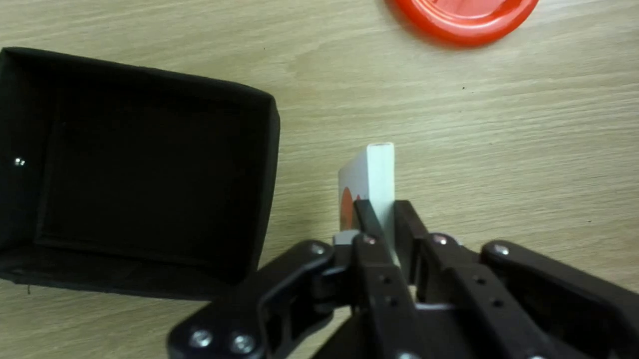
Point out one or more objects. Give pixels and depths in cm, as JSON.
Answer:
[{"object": "small abc book", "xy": [381, 172], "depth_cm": 17.5}, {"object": "black bin", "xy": [150, 169], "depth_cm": 28.8}]

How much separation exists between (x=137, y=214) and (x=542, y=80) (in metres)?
0.36

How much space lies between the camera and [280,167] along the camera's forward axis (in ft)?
0.98

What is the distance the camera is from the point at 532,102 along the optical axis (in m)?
0.32

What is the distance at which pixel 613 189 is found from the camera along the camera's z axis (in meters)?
0.33

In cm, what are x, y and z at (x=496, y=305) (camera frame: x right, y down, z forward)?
(4.2, 3.0, 8.8)

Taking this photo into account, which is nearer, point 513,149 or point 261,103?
point 261,103

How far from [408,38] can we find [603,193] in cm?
22.5

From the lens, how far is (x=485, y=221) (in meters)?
0.32

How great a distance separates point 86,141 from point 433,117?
279 millimetres

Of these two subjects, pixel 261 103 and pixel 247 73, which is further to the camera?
pixel 247 73

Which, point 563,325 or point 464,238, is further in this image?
point 464,238

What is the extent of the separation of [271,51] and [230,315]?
249 mm

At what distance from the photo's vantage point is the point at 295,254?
4.60 inches

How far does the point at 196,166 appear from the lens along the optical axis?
291 mm

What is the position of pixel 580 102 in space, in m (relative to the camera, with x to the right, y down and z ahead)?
(0.230, -0.069, 0.324)

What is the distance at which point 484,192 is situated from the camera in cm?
31.9

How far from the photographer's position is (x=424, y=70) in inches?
12.15
